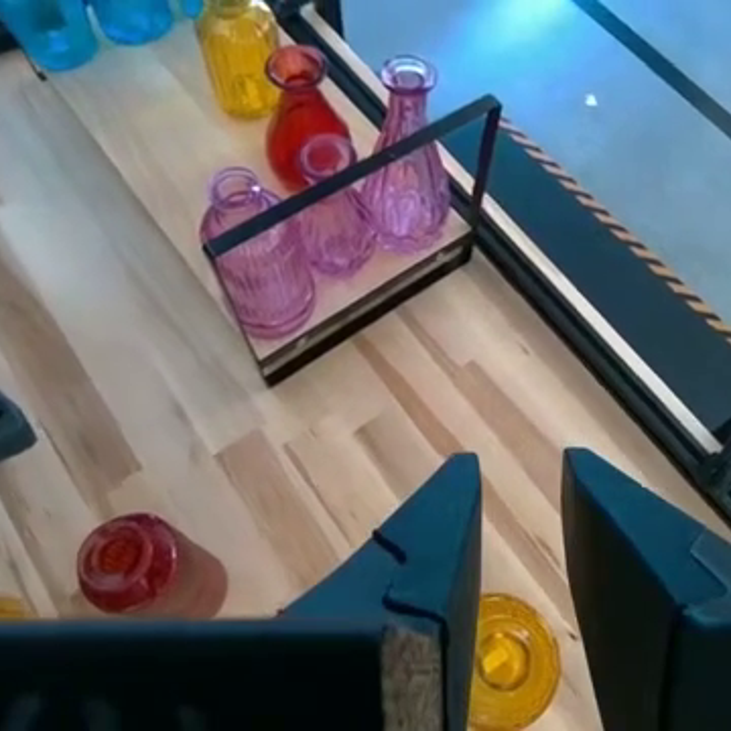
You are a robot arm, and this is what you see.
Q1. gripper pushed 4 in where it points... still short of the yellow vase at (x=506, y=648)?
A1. Yes

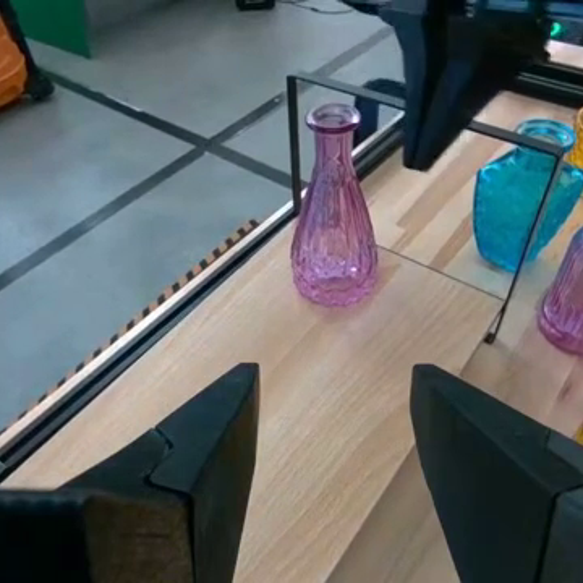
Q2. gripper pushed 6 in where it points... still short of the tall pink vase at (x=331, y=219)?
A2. Yes

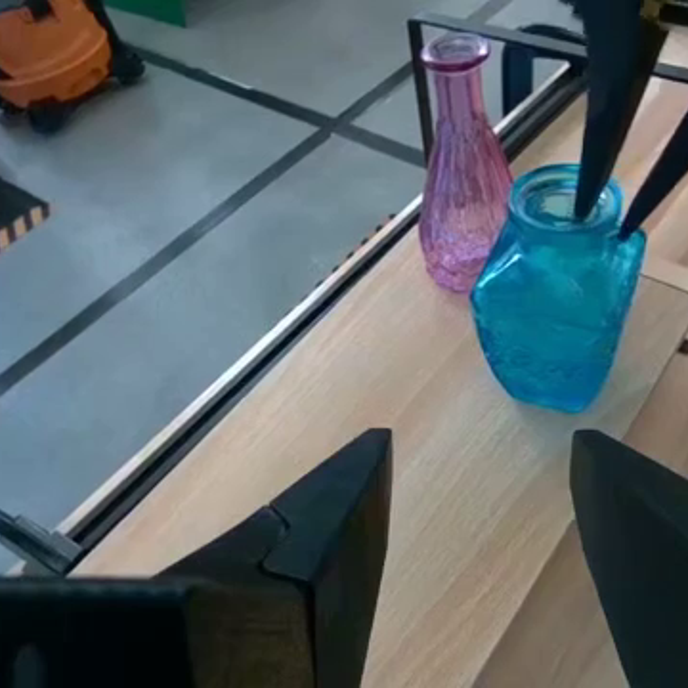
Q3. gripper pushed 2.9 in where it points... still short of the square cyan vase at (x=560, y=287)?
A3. Yes

